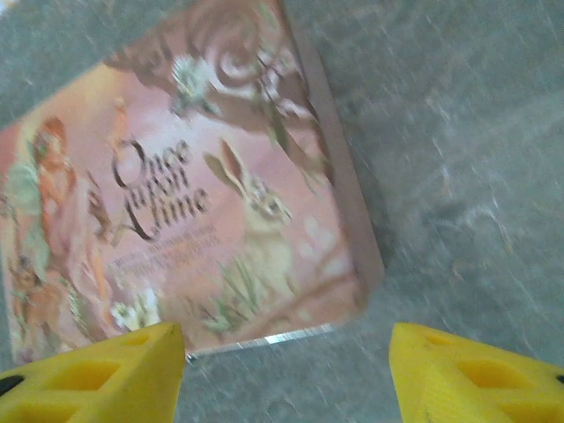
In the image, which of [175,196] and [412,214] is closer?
[175,196]

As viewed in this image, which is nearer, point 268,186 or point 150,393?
point 150,393

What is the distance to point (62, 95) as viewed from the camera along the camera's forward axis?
0.730ft

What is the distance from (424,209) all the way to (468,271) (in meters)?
0.044

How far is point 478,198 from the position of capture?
7.81 inches

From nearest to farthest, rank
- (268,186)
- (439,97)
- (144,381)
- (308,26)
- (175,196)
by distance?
1. (144,381)
2. (268,186)
3. (175,196)
4. (439,97)
5. (308,26)

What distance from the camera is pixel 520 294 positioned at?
0.189 m

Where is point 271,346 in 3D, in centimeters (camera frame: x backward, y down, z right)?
(-24.9, 10.0, -1.0)

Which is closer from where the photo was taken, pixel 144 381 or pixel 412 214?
pixel 144 381

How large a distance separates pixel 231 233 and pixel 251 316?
0.133 feet

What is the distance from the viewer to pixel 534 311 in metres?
0.186

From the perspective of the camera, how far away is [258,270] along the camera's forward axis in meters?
0.159

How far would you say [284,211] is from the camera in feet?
0.509

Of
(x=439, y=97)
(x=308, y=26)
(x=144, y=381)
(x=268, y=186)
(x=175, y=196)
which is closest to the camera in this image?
(x=144, y=381)

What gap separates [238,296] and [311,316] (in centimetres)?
3.7

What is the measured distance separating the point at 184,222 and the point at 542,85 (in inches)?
8.19

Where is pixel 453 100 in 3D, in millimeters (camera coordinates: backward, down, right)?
(-206, -65, 101)

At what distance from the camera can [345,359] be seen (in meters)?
0.227

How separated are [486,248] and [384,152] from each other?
0.082 metres

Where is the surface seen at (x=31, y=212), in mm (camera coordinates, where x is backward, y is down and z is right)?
(-230, 3, -171)

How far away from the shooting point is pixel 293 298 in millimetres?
152

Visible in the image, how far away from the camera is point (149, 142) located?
19.1 centimetres

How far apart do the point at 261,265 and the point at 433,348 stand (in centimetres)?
9.6
